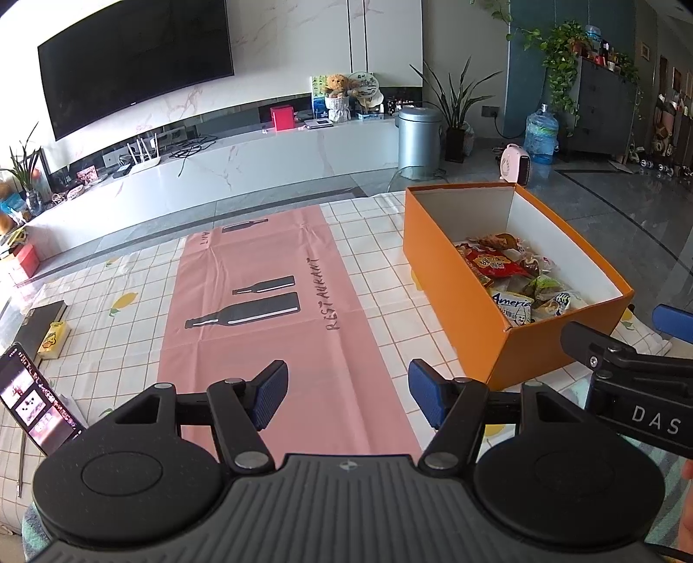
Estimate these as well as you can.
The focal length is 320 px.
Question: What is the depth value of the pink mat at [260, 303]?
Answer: Approx. 0.47m.

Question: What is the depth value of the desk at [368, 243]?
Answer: Approx. 0.57m.

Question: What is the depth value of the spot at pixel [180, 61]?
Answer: Approx. 1.25m.

